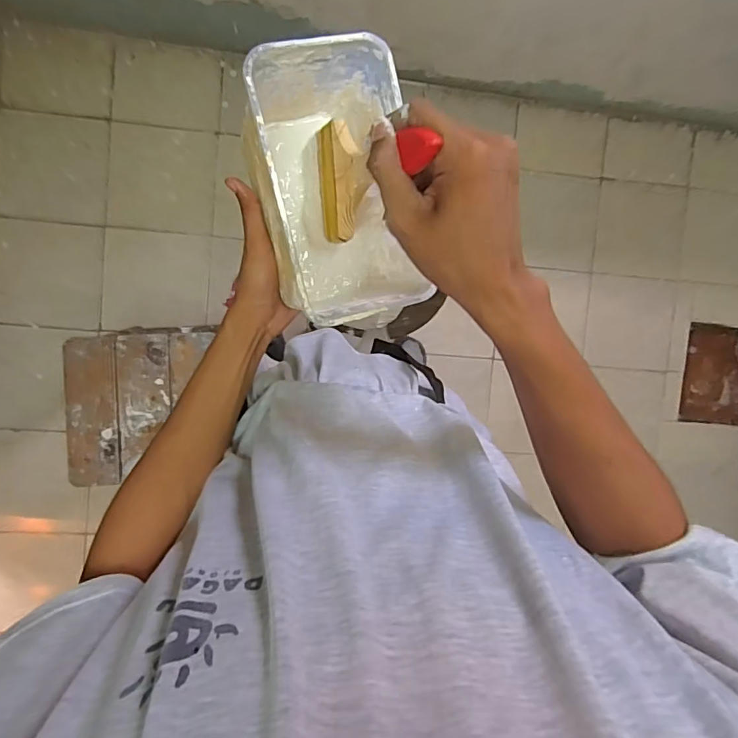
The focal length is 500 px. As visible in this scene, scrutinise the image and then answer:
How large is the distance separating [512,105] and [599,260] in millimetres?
571

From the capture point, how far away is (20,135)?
4.316 ft

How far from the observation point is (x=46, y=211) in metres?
1.374

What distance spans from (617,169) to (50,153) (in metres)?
1.737

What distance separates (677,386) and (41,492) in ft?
6.998

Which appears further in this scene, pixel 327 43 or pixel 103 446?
pixel 103 446

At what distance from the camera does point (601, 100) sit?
1514 millimetres

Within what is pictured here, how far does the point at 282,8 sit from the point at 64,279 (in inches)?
38.05

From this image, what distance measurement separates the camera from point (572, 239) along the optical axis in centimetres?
164.2

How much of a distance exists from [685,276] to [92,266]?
6.116 feet

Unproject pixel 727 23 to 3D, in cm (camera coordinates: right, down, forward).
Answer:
(79.9, -78.2, 111.6)

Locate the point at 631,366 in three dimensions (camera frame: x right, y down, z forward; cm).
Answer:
(89.2, -2.5, 179.4)

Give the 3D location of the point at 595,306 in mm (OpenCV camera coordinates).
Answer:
(747, -222, 1713)

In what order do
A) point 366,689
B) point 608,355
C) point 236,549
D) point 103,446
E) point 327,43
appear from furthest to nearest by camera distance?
point 608,355
point 103,446
point 327,43
point 236,549
point 366,689

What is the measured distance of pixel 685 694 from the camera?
0.226 metres

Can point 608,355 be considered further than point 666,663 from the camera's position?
Yes

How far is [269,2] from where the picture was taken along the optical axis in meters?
1.159

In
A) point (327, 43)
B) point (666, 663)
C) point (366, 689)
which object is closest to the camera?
point (366, 689)

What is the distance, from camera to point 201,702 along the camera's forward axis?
204mm

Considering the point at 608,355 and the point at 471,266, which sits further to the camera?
the point at 608,355

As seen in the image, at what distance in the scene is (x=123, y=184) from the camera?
4.610ft

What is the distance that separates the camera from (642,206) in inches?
64.97
